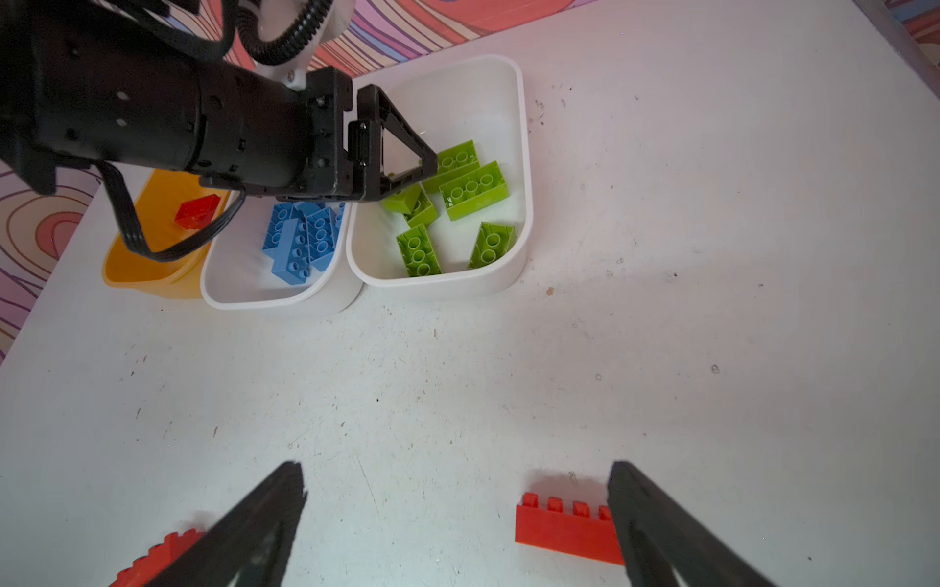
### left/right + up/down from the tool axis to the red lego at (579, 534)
Adjust 77mm to the right and 122mm down.

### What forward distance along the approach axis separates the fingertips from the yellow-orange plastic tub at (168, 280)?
256mm in the pointing direction.

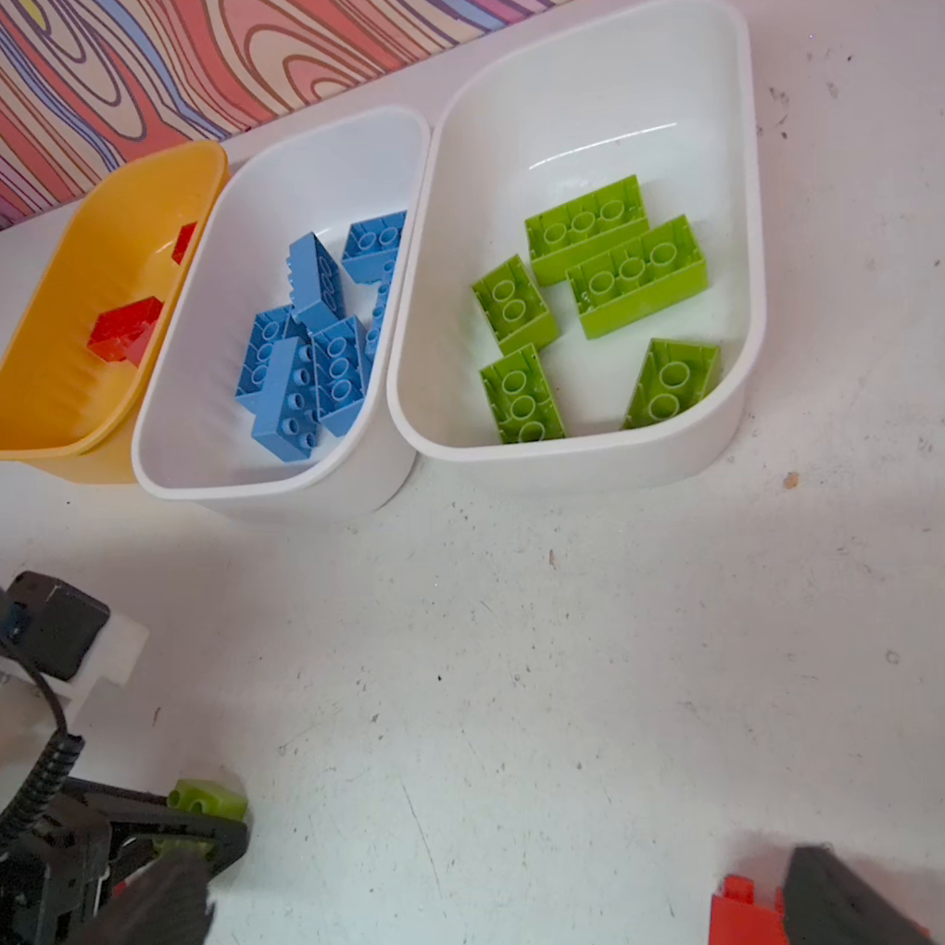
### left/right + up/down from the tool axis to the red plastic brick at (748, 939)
Adjust 82mm to the right and 107mm down.

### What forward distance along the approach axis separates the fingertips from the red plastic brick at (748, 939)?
56mm in the pointing direction.

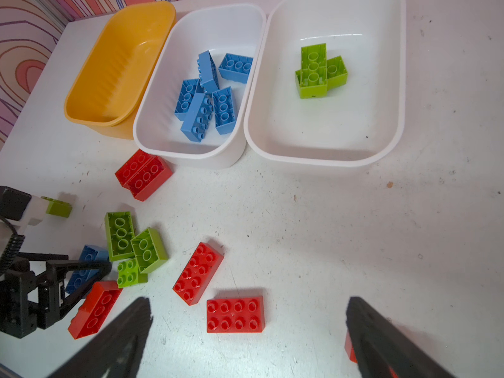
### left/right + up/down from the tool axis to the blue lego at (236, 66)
Adjust 12mm to the left and 97mm up.

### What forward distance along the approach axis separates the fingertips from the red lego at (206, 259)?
134mm in the pointing direction.

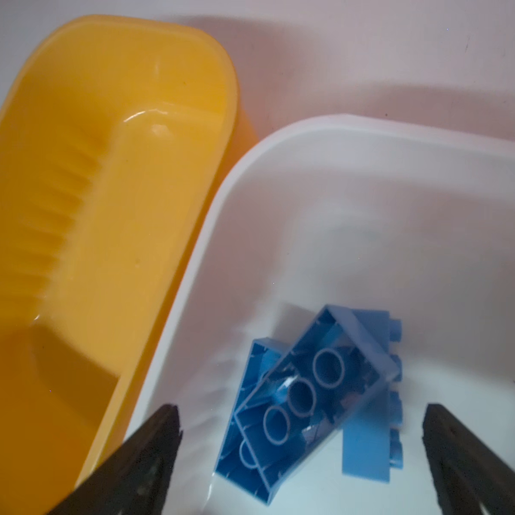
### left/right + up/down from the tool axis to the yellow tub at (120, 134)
Adjust 138mm to the left and 64mm up.

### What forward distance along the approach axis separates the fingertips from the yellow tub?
186mm in the pointing direction.

